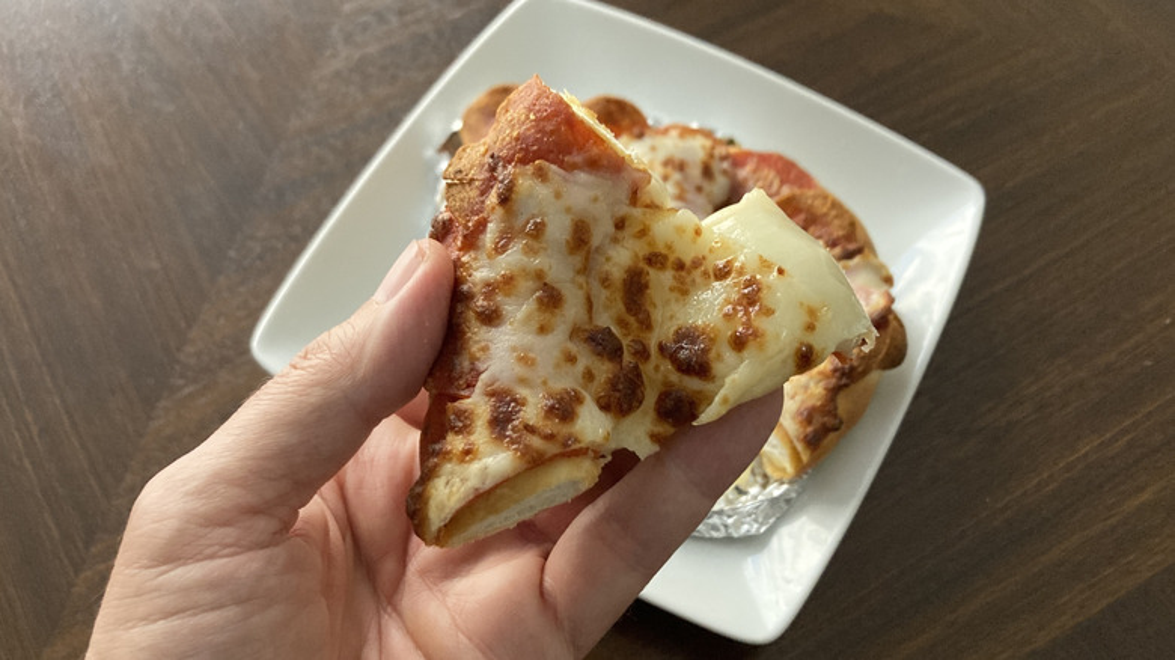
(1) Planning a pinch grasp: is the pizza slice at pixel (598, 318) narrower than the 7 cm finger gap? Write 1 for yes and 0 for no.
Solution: 0
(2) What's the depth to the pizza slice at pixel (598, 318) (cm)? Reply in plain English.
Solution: The distance between the camera and the pizza slice at pixel (598, 318) comes out to 31.8 cm.
